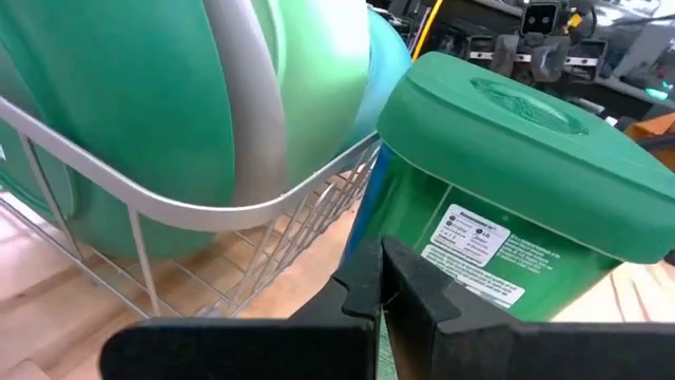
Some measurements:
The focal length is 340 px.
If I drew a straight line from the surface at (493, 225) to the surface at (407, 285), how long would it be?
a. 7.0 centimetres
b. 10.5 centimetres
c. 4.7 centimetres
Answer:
b. 10.5 centimetres
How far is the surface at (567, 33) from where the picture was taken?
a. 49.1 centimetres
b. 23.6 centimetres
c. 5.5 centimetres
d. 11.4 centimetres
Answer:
a. 49.1 centimetres
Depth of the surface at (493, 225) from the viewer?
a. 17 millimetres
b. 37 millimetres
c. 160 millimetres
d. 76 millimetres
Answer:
c. 160 millimetres
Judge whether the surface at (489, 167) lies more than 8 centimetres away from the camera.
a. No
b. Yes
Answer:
b. Yes
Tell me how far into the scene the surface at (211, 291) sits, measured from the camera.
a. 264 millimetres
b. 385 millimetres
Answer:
a. 264 millimetres
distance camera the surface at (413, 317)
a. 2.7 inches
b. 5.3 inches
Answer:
a. 2.7 inches
